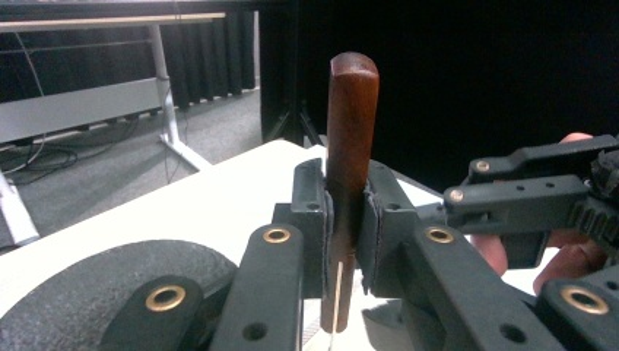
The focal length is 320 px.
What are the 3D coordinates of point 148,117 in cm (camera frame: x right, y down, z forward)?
(-109.0, -39.3, 213.1)

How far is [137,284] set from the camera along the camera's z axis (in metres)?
0.306

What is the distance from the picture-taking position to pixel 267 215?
424mm

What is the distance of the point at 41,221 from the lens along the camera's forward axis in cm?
126.5

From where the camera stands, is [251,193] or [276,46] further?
[276,46]

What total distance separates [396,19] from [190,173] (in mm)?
1189

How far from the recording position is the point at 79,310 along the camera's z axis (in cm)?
27.8

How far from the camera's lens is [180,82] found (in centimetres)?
216.8

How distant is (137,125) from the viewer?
2.038 m

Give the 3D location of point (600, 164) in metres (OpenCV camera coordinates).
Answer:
(0.113, -0.004, 0.123)

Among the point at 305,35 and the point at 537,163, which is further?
the point at 305,35

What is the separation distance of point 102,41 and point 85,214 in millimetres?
960

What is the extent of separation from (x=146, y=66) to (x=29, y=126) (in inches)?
29.91

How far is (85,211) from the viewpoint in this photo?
4.393 feet

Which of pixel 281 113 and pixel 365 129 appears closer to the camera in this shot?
pixel 365 129

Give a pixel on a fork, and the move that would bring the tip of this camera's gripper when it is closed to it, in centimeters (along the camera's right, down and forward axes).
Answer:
(349, 146), offset (0.1, -1.5, -3.1)

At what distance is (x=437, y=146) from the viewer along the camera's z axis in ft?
3.044

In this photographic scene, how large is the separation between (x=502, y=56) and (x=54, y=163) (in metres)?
1.976
